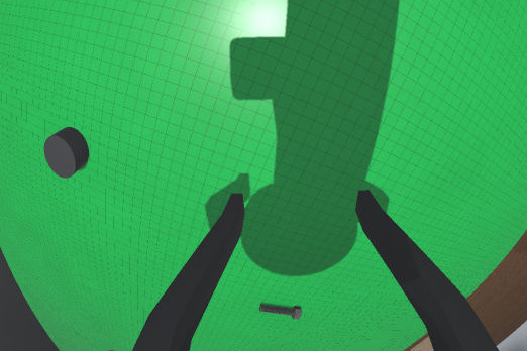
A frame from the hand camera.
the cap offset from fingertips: 16.6cm left, 2.8cm up, 1.4cm forward.
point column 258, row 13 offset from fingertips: 2.4cm left, 10.1cm up, 3.9cm forward.
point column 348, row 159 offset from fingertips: 3.5cm right, 0.7cm up, 3.8cm forward.
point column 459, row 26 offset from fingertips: 11.2cm right, 10.8cm up, 4.3cm forward.
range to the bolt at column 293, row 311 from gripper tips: 16.3cm.
